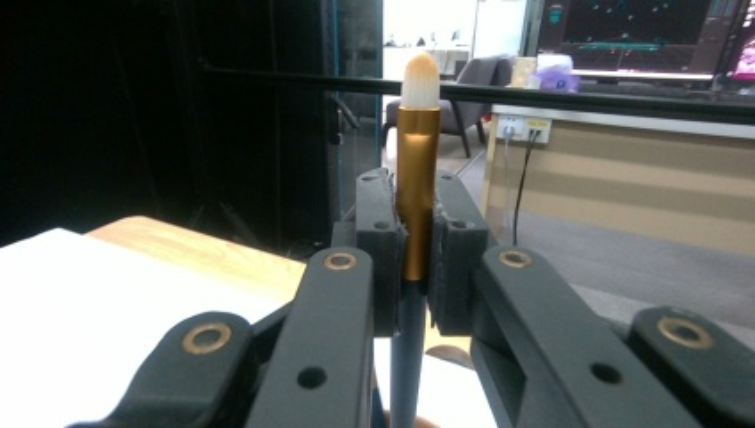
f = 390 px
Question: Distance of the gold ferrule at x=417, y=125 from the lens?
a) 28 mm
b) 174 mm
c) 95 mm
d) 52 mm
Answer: c

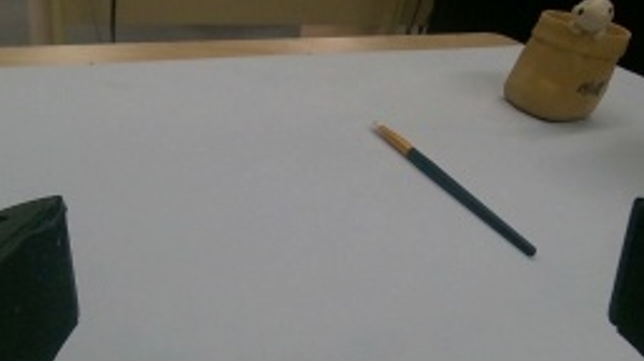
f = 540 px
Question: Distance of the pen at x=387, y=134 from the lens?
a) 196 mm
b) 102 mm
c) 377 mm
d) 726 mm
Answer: c

